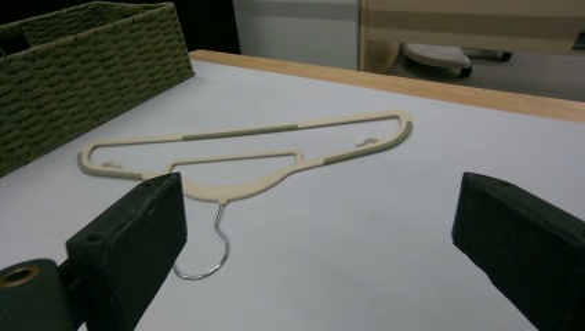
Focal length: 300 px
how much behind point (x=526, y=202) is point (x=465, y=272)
13.7 cm.
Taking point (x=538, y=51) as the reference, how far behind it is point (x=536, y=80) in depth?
44.5 cm.
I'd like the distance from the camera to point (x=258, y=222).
26.6 cm.
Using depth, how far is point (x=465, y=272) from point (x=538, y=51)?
132.4 cm.
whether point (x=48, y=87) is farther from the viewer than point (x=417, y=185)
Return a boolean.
True
